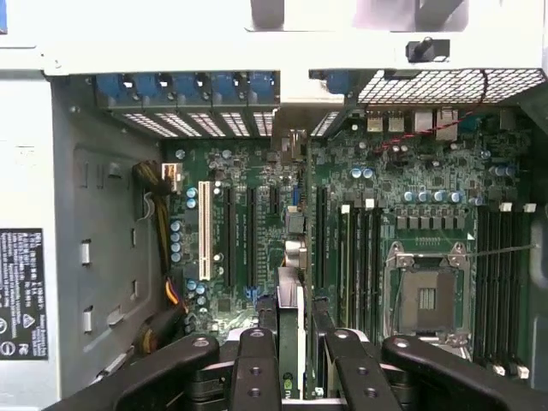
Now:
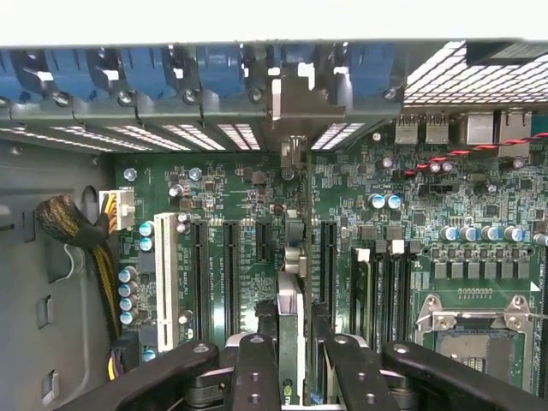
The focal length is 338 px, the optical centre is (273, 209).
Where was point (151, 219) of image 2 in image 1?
[195, 186]
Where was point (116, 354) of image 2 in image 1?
[171, 279]
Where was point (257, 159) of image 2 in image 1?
[270, 144]
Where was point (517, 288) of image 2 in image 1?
[458, 237]
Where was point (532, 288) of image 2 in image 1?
[468, 237]
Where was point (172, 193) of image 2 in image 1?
[210, 167]
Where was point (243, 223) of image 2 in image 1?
[260, 189]
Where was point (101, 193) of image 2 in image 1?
[163, 164]
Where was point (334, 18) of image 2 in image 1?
[315, 60]
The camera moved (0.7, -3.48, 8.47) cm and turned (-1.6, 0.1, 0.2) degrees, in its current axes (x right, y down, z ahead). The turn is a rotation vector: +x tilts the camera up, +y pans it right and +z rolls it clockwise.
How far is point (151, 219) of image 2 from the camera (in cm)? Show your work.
Same point in image 1: (195, 186)
Lens distortion: small
Without the rotation = (195, 186) rotated by (1.6, -0.1, -0.2) degrees = (194, 177)
Shift in x = 194 - 151 = 43 px
Pixels from centre = 194 - 273 = -79 px
Depth = (focal length * move right - pixels from centre * move ahead) / shift = (338 * 0.7 - (-79) * 8.47) / 43 = (236.6 - (-669.13)) / 43 = 905.73 / 43 = 21.1 cm
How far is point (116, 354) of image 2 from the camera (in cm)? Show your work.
Same point in image 1: (171, 279)
Lens distortion: small
Without the rotation = (171, 279) rotated by (1.6, -0.1, -0.2) degrees = (171, 270)
Shift in y = 270 - 354 = -84 px
Pixels from centre = 270 - 209 = 61 px
Depth = (focal length * move down - pixels from centre * move ahead) / shift = (338 * (-3.48) - 61 * 8.47) / (-84) = (-1176.24 - 516.67) / (-84) = -1692.91 / (-84) = 20.2 cm
